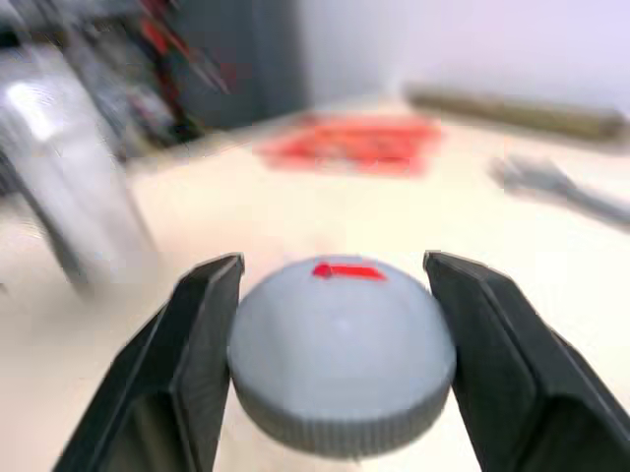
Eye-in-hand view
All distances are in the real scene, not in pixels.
The estimated distance from the spot at x=299, y=372 to the spot at x=503, y=299 is 3.9 centimetres.
The grey lid at x=340, y=360 lies at roughly 7.2 centimetres from the camera.
The spot at x=284, y=421 is at a depth of 6.7 centimetres.
